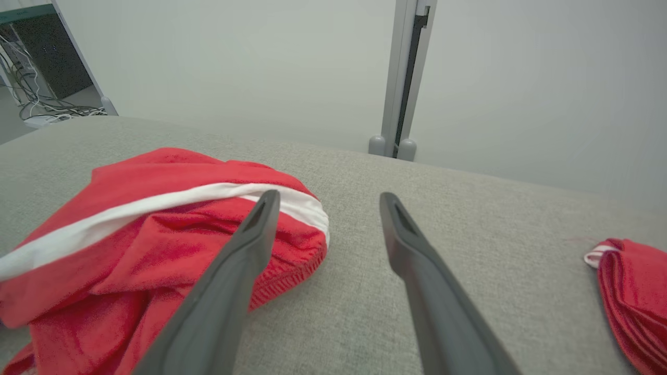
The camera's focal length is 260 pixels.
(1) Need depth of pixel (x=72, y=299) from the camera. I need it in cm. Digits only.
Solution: 10.9
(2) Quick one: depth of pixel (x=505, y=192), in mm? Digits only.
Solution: 269
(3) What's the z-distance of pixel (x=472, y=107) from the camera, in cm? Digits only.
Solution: 49.1
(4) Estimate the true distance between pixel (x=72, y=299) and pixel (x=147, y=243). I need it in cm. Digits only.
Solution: 4.2
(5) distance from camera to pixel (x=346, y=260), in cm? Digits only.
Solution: 19.1
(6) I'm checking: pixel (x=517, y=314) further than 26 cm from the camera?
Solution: no
